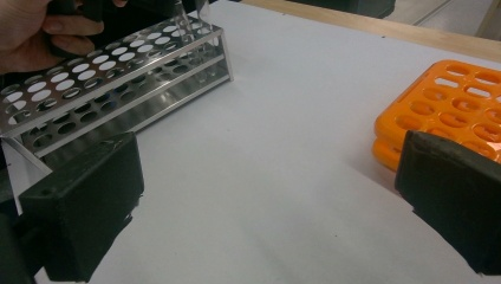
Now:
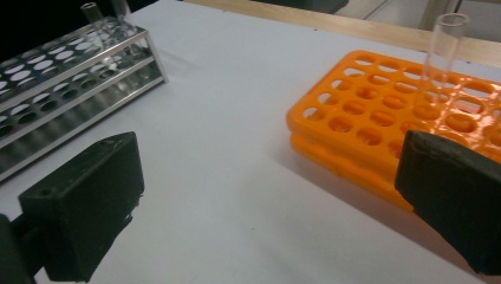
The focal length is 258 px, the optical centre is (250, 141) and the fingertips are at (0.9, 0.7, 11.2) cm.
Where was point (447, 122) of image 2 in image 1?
out of view
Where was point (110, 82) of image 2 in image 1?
[182, 77]
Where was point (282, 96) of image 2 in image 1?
[354, 102]
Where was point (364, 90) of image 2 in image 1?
[463, 102]
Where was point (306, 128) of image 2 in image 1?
[397, 135]
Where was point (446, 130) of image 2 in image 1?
out of view
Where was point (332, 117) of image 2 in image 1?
[429, 128]
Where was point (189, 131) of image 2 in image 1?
[259, 131]
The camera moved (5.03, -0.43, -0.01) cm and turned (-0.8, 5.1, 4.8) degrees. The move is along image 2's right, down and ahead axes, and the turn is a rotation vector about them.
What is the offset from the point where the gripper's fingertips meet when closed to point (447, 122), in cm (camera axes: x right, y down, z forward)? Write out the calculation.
Same point in image 1: out of view, so can't triangulate
Depth: about 18.1 cm
Right of the camera: about 14.0 cm
Down from the camera: about -1.4 cm
Offset = (right, down, depth) - fingertips = (14.0, -1.4, 18.1) - (0.9, 0.7, 11.2) = (13.1, -2.1, 6.9) cm
Between the fingers? no
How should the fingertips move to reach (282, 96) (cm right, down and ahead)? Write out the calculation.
Same point in image 1: (354, 102)
Lens distortion: small
With the camera's turn undone = (354, 102) rotated by (0.8, -5.1, -4.8) degrees = (325, 92)
Parallax in x = 325 - 282 = 43 px
Pixels from centre = 325 - 250 = 75 px
Depth = (focal length * move right - pixels from centre * move ahead) / parallax = (258 * 5.03 - 75 * (-0.01)) / 43 = (1297.74 - (-0.75)) / 43 = 1298.49 / 43 = 30.2 cm
Right of the camera: about 3.9 cm
Down from the camera: about -5.3 cm
Offset = (right, down, depth) - fingertips = (3.9, -5.3, 30.2) - (0.9, 0.7, 11.2) = (3.0, -6.0, 19.0) cm
Between the fingers? no
